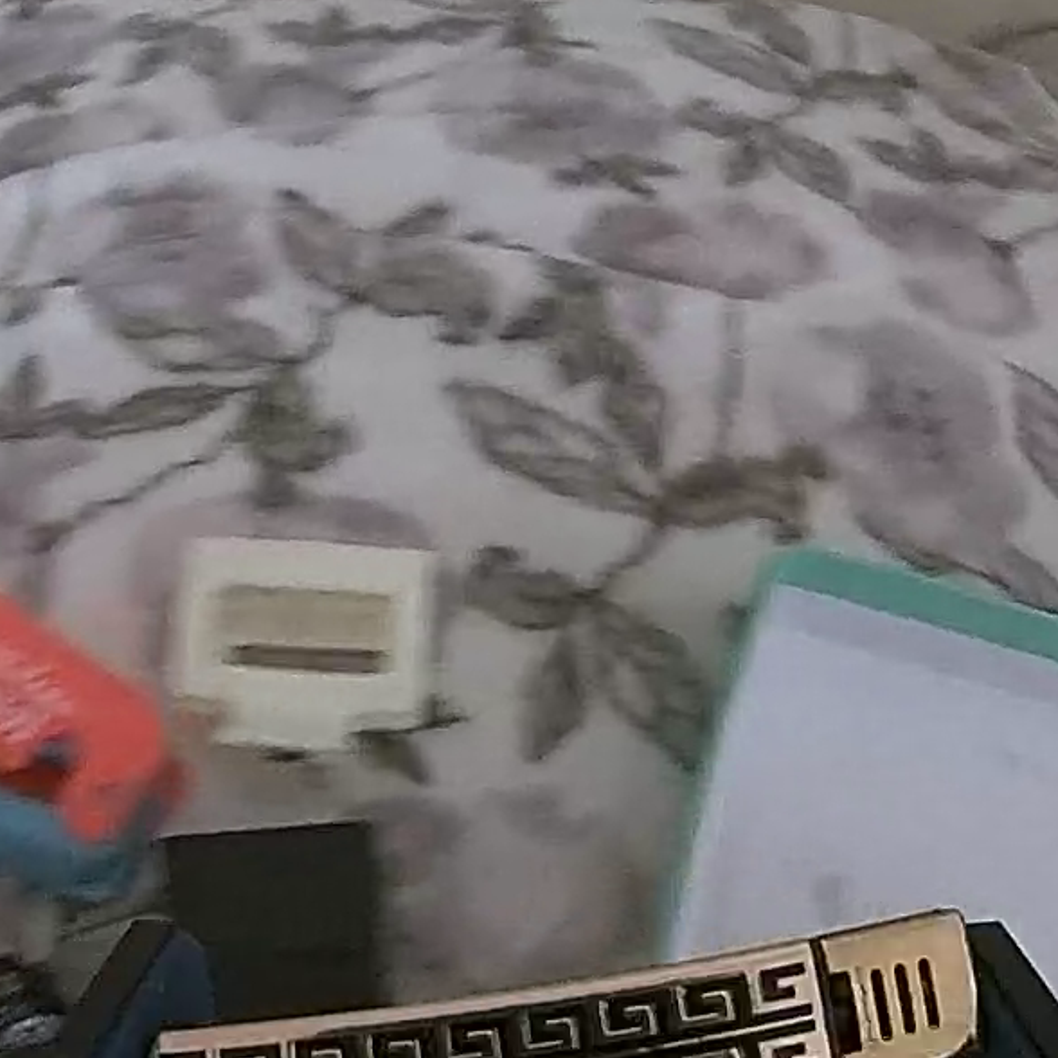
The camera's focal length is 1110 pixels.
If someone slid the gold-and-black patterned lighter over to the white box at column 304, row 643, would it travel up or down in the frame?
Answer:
Up
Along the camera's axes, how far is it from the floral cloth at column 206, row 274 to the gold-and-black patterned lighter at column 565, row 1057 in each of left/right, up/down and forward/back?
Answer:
Right 10.0 cm, down 14.0 cm, back 19.5 cm
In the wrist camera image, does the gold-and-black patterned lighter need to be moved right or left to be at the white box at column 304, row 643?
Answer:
Left
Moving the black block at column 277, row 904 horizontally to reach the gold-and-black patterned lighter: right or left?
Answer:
Right
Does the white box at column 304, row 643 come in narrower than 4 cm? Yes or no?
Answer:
No
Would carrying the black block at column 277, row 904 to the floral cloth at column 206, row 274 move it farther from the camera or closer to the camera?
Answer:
Farther
